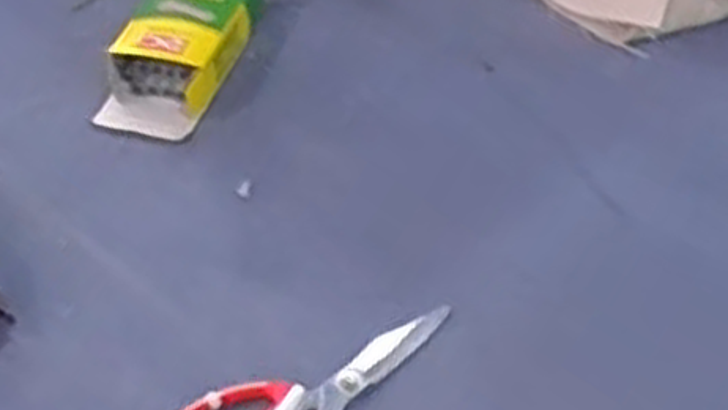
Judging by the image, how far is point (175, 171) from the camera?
0.868 m

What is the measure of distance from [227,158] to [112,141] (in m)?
0.089

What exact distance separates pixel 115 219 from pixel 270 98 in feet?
0.501

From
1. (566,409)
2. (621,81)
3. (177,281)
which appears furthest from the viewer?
(621,81)

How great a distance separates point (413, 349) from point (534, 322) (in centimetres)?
7.1

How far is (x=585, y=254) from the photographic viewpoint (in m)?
0.762

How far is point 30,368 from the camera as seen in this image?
29.39 inches

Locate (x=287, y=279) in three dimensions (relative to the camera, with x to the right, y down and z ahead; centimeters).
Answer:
(-4.8, 4.7, 79.0)

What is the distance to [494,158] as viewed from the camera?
0.834 metres

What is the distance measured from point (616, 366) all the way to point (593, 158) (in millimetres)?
161

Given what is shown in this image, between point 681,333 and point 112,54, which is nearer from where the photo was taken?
point 681,333

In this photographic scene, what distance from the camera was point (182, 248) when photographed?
81.7 centimetres

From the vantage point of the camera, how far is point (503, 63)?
2.989 feet

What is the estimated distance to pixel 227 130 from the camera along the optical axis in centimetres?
89.7

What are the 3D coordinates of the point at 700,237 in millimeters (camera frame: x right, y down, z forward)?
(198, 19, 772)

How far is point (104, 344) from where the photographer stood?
2.494 feet

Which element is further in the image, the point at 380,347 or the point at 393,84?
the point at 393,84

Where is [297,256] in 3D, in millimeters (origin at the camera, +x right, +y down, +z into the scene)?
(-43, 33, 802)

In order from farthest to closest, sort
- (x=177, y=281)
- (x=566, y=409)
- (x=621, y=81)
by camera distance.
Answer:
(x=621, y=81) → (x=177, y=281) → (x=566, y=409)

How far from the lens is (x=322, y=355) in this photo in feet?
2.434

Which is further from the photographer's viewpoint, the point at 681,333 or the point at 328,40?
the point at 328,40

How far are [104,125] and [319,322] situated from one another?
10.10 inches

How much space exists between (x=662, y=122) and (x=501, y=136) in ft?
0.342
